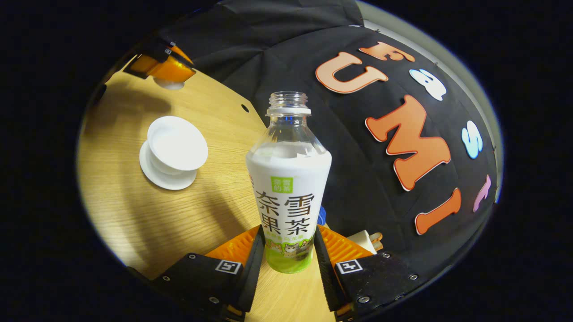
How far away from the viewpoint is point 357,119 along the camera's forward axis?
0.485 metres

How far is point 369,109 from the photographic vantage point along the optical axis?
462mm

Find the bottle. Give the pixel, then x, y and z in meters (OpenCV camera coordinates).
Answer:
[289, 188], at (0.001, 0.015, 0.079)

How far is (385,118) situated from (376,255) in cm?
56.1

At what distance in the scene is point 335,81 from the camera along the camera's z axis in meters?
0.495

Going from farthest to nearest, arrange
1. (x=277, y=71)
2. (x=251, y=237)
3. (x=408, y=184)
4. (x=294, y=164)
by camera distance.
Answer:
1. (x=277, y=71)
2. (x=408, y=184)
3. (x=251, y=237)
4. (x=294, y=164)

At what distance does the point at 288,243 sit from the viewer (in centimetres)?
10.1

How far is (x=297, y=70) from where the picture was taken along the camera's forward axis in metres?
0.510

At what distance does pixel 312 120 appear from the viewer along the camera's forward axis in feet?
1.847

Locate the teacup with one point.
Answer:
(177, 143)

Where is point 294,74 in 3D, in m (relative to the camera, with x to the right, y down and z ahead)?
(0.031, -0.458, 0.519)

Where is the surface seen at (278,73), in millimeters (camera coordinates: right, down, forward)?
(-39, -474, 529)

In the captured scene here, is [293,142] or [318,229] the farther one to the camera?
[318,229]

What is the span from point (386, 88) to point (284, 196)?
0.672 metres

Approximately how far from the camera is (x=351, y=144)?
505mm

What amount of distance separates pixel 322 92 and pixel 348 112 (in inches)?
5.78

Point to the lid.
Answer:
[169,83]

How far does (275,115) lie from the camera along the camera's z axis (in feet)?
0.287

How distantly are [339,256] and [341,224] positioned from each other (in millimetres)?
529

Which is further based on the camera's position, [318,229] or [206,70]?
[206,70]
